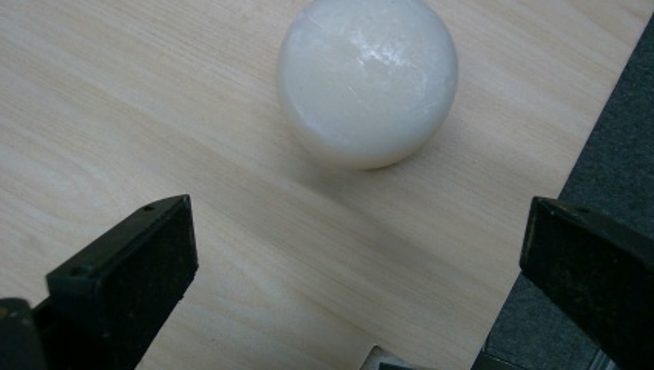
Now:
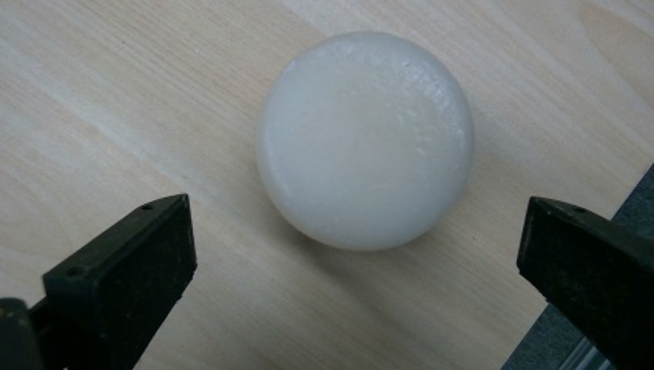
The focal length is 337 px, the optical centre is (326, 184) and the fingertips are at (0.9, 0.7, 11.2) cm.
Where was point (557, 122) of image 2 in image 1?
[530, 54]
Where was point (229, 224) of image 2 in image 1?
[256, 175]
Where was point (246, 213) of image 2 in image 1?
[271, 164]
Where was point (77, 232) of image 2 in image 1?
[125, 199]
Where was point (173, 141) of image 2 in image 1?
[201, 110]
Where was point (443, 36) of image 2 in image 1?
out of view
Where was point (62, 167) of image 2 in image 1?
[108, 144]
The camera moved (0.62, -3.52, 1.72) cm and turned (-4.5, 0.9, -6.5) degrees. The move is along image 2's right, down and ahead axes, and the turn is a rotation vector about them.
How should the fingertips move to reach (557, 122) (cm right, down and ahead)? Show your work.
Same point in image 1: (530, 54)
Lens distortion: small
With the camera's turn undone = (530, 54) rotated by (4.5, -0.9, 6.5) degrees = (544, 49)
Shift in y = 49 - 122 = -73 px
Pixels from centre = 49 - 184 = -135 px
Depth = (focal length · move down - pixels from centre · move ahead) / shift = (337 · (-3.52) - (-135) · 1.72) / (-73) = (-1186.24 - (-232.2)) / (-73) = -954.04 / (-73) = 13.1 cm
Right of the camera = (x - centre x) · depth / focal length = (557 - 326) · 13.1 / 337 = 9.0 cm
Down from the camera = (y - centre y) · depth / focal length = (122 - 184) · 13.1 / 337 = -2.4 cm
Offset = (right, down, depth) - fingertips = (9.0, -2.4, 13.1) - (0.9, 0.7, 11.2) = (8.1, -3.1, 1.9) cm
Between the fingers? no
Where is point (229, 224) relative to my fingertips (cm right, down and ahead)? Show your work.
Same point in image 1: (256, 175)
Lens distortion: small
With the camera's turn undone = (256, 175) rotated by (4.5, -0.9, 6.5) degrees = (253, 140)
Shift in y = 140 - 224 = -84 px
Pixels from centre = 140 - 184 = -44 px
Depth = (focal length · move down - pixels from centre · move ahead) / shift = (337 · (-3.52) - (-44) · 1.72) / (-84) = (-1186.24 - (-75.68)) / (-84) = -1110.56 / (-84) = 13.2 cm
Right of the camera = (x - centre x) · depth / focal length = (229 - 326) · 13.2 / 337 = -3.8 cm
Down from the camera = (y - centre y) · depth / focal length = (224 - 184) · 13.2 / 337 = 1.6 cm
Offset = (right, down, depth) - fingertips = (-3.8, 1.6, 13.2) - (0.9, 0.7, 11.2) = (-4.7, 0.9, 2.0) cm
Between the fingers? no
